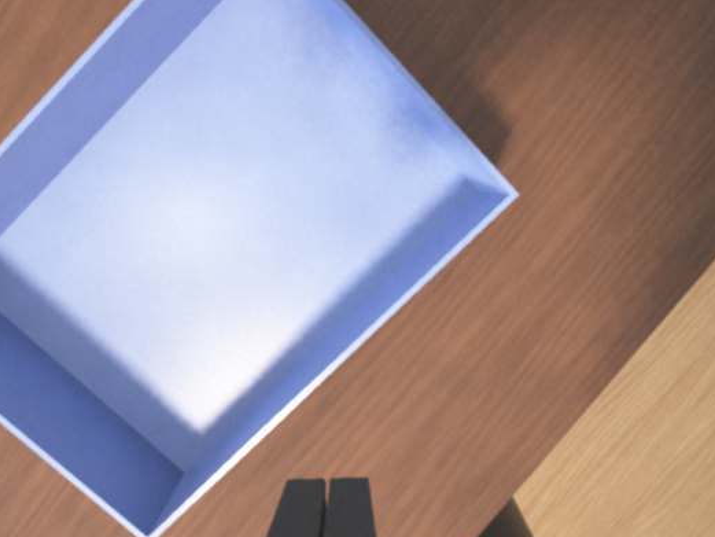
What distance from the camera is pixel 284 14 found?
10.50 inches

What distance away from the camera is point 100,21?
10.61 inches

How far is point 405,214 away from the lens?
11.23 inches

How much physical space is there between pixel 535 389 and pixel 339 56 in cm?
22.2

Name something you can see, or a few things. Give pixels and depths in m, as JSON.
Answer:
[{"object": "bin", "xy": [198, 227], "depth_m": 0.285}]

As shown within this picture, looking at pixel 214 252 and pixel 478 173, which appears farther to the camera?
pixel 214 252

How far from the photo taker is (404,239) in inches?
11.33

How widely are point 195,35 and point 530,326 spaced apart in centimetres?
24.6

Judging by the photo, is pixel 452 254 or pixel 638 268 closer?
pixel 452 254

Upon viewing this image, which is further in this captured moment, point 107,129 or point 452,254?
point 107,129

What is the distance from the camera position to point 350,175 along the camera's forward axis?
28.1cm

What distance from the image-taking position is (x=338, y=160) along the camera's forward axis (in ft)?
0.918

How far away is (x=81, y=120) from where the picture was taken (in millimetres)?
252

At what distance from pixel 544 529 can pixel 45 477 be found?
97.7cm

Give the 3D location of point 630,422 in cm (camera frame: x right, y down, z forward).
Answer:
(52.7, 29.5, 97.5)

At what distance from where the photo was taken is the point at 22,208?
0.279 metres

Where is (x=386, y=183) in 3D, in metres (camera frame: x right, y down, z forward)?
(0.016, -0.047, 0.282)

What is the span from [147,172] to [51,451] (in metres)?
0.147
